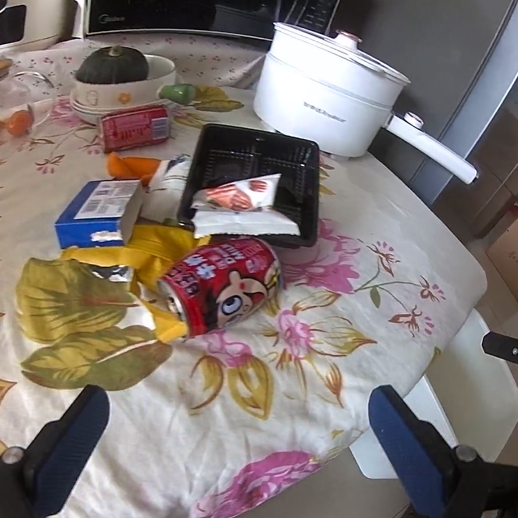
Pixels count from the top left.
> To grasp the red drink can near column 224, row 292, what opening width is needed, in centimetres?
Roughly 6 cm
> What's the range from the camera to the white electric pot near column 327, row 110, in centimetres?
Roughly 36 cm
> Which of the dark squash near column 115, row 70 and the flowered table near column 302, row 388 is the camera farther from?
The dark squash
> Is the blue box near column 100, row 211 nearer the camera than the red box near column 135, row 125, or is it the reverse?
The blue box
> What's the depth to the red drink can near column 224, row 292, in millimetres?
Roughly 208 mm
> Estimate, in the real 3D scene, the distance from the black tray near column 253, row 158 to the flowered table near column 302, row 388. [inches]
Roughly 9 in
